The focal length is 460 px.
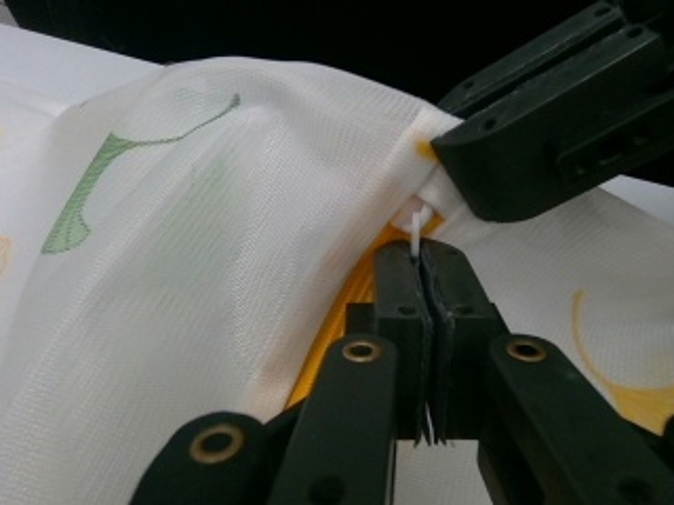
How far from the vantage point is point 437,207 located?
0.095m

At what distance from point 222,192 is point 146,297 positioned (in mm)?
26

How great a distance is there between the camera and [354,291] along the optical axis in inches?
3.92

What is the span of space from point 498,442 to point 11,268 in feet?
0.570

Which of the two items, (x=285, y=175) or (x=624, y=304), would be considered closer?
(x=285, y=175)

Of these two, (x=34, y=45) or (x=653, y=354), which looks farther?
(x=34, y=45)

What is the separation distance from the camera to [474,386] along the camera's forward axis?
7.1cm

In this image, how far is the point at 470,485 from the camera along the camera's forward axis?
111mm

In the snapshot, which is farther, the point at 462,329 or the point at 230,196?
the point at 230,196

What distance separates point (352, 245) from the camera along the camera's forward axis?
0.095 m

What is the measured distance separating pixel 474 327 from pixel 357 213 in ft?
0.111

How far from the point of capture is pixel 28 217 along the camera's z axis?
0.613 ft

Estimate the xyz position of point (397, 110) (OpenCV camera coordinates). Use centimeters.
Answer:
(1.2, -2.8, 9.0)

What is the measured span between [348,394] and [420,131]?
53 millimetres

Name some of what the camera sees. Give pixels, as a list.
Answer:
- orange zipper [342, 306]

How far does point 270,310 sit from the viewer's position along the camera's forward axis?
0.309 ft

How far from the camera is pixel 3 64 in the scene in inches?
11.05

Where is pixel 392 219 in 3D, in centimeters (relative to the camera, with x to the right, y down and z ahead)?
(1.2, -0.7, 9.6)
